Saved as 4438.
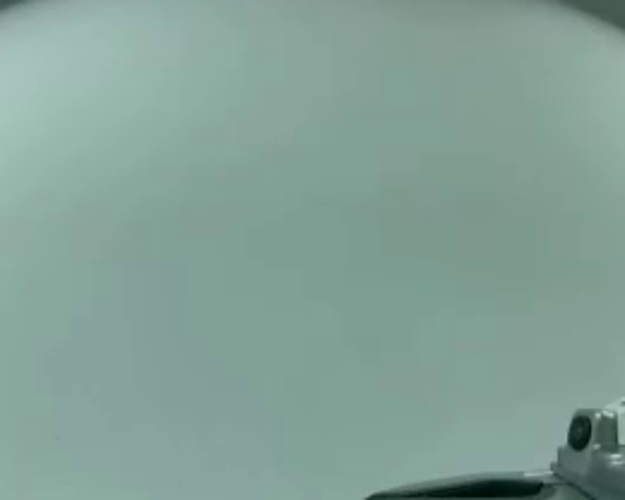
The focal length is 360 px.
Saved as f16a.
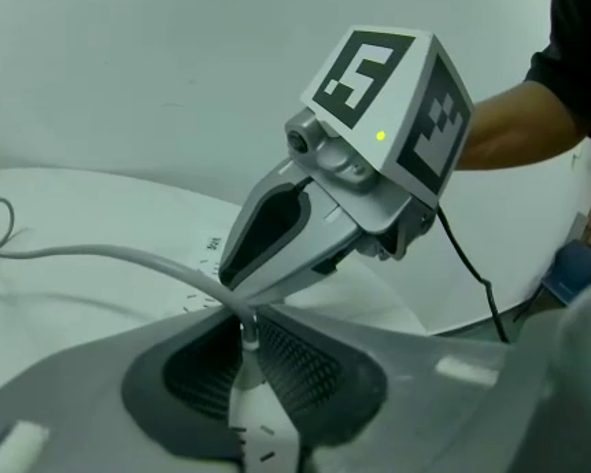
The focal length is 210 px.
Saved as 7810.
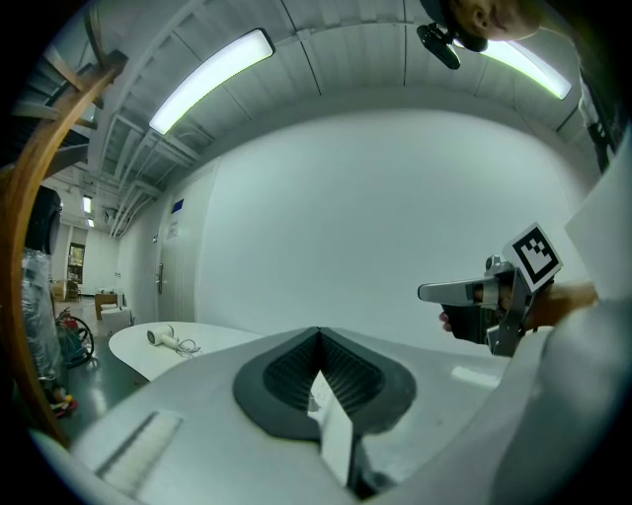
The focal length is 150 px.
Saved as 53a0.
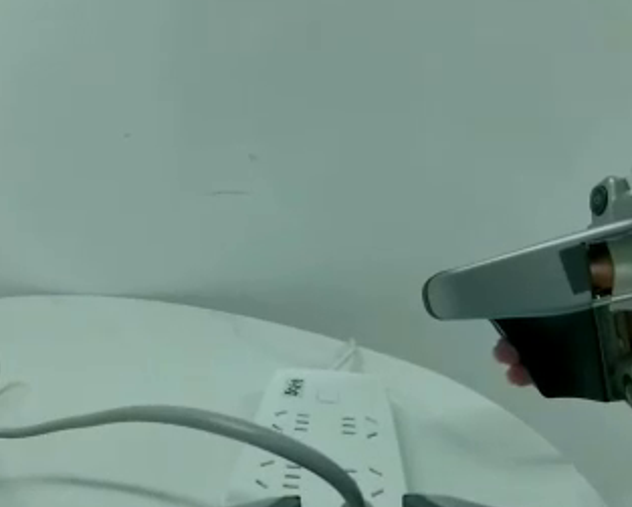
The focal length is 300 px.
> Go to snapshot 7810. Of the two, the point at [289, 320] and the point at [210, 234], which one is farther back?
the point at [210, 234]
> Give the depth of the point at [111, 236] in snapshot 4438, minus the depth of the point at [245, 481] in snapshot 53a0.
38.6 cm
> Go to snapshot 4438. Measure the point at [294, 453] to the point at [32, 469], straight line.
38.9 cm
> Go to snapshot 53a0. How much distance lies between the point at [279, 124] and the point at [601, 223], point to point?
38.0 cm
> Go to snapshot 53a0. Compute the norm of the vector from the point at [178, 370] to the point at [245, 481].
17.3 cm
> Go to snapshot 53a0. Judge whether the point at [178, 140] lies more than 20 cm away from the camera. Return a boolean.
true
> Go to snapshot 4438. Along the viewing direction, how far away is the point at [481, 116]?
67.2 cm
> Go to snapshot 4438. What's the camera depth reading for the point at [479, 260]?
55.5 cm
